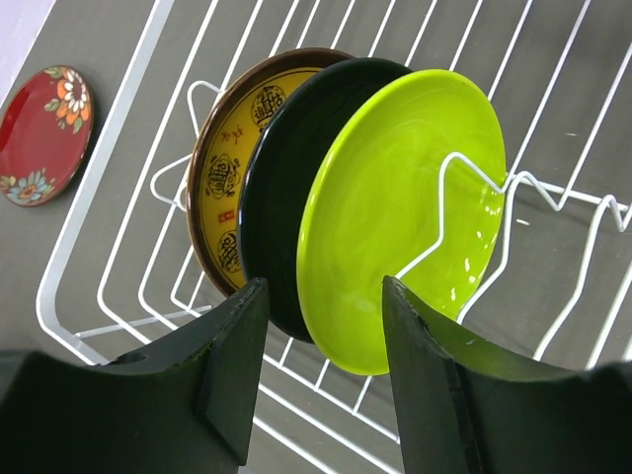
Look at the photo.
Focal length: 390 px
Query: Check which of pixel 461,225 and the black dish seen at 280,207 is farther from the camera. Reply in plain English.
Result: Looks like pixel 461,225.
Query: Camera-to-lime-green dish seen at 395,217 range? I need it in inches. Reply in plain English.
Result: Close to 7.1 inches.
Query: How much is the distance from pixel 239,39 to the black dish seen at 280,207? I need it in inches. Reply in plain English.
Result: Around 9.9 inches.
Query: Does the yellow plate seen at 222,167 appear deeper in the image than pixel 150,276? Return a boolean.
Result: False
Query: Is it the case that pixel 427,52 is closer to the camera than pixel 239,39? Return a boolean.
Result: True
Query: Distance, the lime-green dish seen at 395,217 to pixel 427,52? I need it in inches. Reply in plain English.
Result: My estimate is 6.5 inches.
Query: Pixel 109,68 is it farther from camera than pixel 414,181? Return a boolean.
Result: True
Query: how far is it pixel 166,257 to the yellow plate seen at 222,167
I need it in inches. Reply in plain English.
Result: Estimated: 7.3 inches.
